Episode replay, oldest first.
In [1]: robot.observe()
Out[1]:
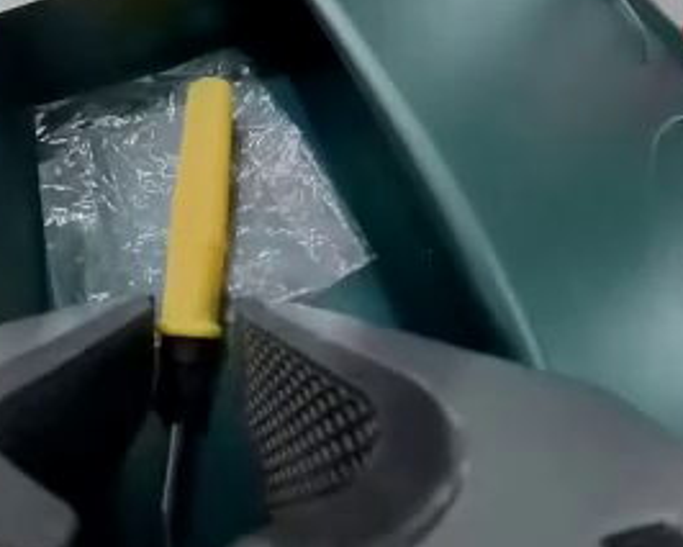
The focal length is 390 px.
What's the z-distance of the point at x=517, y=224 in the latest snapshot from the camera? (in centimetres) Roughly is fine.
~9 cm
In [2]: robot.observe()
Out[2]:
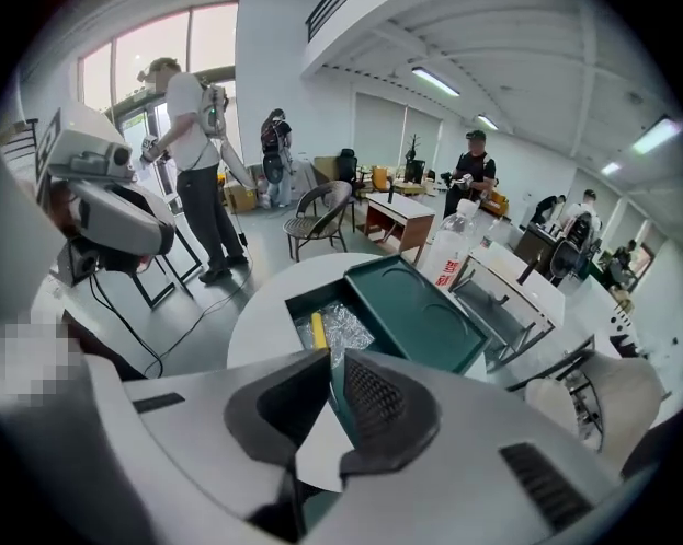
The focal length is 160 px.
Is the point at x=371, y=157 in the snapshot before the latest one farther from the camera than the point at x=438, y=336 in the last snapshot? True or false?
False
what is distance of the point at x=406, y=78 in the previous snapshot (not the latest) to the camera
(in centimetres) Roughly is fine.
~10 cm
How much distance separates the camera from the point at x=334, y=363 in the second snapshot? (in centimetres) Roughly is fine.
~25 cm
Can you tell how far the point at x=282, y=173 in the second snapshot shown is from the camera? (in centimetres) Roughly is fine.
~244 cm
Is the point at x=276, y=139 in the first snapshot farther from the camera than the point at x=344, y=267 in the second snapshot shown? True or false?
False
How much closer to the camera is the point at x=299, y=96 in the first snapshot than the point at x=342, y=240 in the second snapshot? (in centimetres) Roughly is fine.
116 cm
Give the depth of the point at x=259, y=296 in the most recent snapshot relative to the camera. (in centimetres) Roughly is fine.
~35 cm
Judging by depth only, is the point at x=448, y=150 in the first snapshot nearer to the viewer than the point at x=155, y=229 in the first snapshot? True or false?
True
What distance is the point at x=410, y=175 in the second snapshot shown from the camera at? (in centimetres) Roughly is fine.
~391 cm
